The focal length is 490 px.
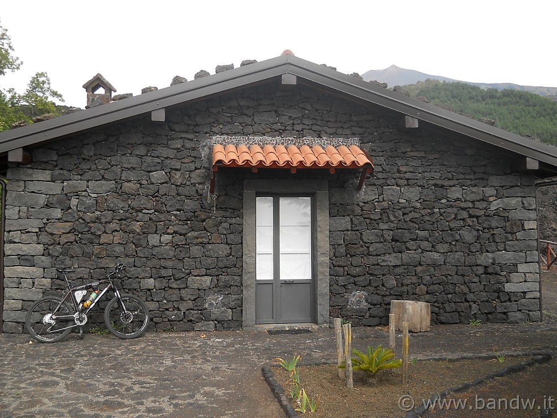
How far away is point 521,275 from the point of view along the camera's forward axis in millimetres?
8075

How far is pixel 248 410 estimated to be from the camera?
425 cm

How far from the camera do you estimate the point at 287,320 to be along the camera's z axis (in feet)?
25.5

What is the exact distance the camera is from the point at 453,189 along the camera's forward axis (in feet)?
26.4

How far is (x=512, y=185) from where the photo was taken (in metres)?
8.15

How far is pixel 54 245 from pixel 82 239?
0.40 m

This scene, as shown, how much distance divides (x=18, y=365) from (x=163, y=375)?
1764 millimetres

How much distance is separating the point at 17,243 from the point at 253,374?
4.07 meters

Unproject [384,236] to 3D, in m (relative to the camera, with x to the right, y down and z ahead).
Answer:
(1.71, 0.44, 7.86)

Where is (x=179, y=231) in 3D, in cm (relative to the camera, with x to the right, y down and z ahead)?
(-150, 34, 740)

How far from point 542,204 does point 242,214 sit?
1943 cm

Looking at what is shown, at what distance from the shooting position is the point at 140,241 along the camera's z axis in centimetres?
732

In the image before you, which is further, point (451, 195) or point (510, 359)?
point (451, 195)

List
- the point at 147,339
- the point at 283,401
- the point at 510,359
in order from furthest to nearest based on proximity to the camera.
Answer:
1. the point at 147,339
2. the point at 510,359
3. the point at 283,401

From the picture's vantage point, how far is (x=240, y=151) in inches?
282

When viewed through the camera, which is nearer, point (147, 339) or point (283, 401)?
point (283, 401)

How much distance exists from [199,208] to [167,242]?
70cm

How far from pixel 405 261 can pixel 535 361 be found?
102 inches

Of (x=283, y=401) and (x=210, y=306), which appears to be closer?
(x=283, y=401)

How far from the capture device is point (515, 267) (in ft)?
26.5

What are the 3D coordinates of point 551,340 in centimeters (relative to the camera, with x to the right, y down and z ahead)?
(383, 185, 686)

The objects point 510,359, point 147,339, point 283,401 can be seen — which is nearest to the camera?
point 283,401

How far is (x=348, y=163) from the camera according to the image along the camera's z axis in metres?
6.97
